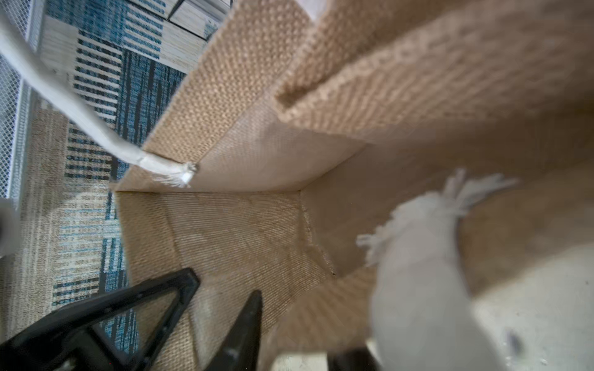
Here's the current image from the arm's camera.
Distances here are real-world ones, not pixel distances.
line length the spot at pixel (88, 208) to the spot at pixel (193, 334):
41.4 centimetres
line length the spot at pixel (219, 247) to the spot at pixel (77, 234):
40.3 centimetres
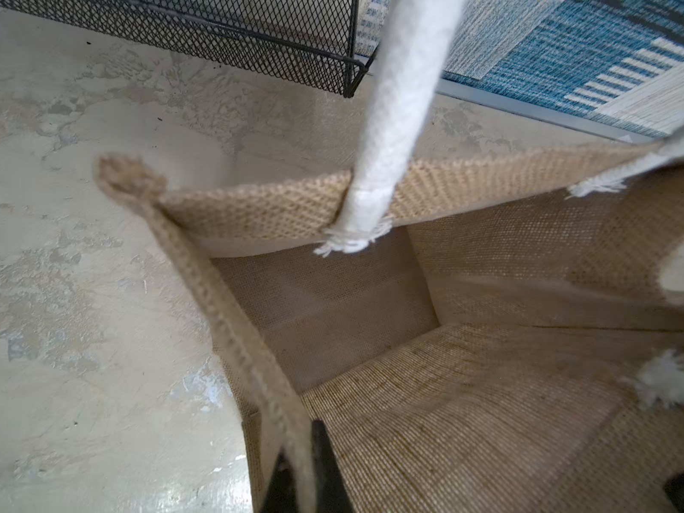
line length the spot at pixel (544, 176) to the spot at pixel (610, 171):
3.4 centimetres
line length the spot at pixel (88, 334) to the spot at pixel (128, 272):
6.0 centimetres
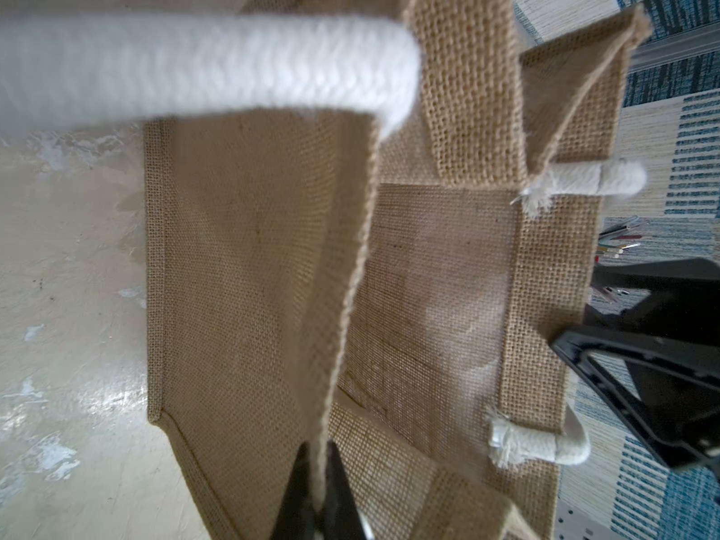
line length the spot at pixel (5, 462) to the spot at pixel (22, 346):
8.1 centimetres
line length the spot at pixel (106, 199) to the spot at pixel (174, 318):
9.6 centimetres
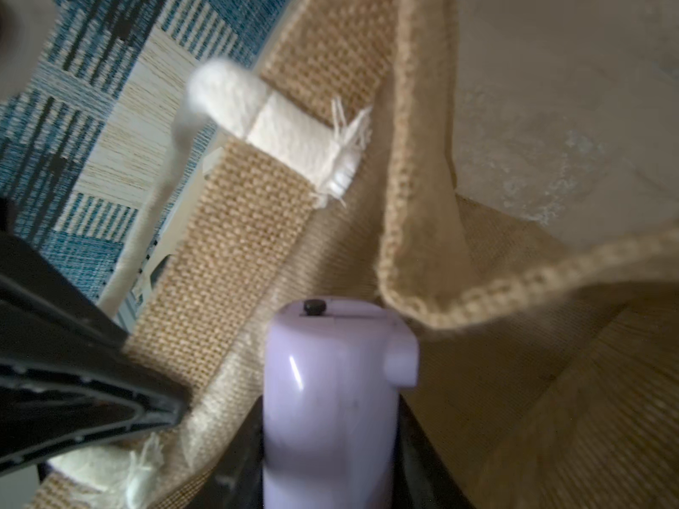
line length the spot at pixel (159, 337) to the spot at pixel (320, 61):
9.5 centimetres
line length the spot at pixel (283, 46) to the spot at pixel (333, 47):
1.2 centimetres
